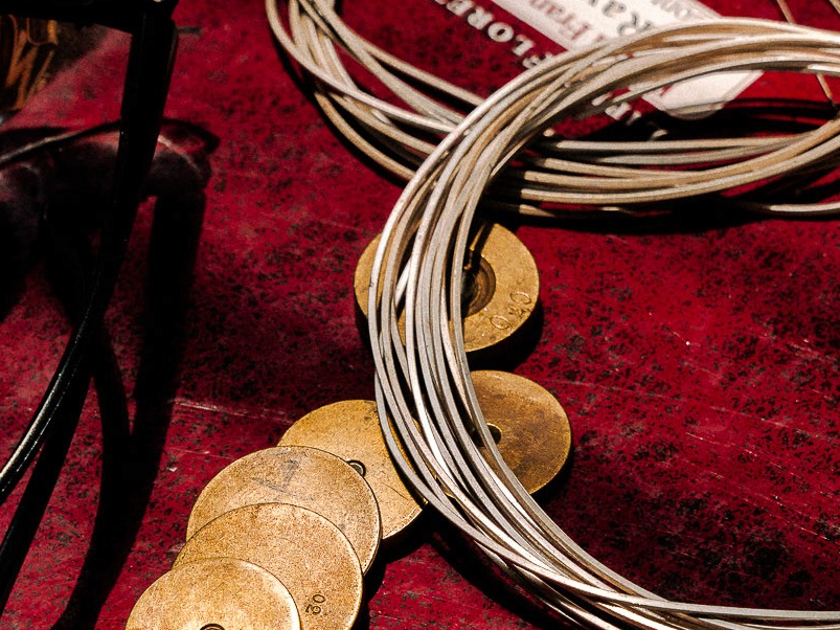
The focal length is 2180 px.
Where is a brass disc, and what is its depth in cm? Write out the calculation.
Pixel: (299, 490)
Edges: (211, 478), (377, 507)
Apparent size = √((377 − 211)² + (507 − 478)²) = 169 px
True size ≈ 2.5 cm
Distance = focal length × true size ÷ apparent size = 2180 × 2.5 ÷ 169 = 32.2 cm
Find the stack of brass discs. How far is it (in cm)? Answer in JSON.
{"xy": [320, 523], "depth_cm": 31.1}
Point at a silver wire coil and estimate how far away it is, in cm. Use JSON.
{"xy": [661, 173], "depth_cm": 34.7}
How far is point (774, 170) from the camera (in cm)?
34.4
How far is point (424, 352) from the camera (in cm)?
31.9
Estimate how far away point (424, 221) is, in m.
0.33
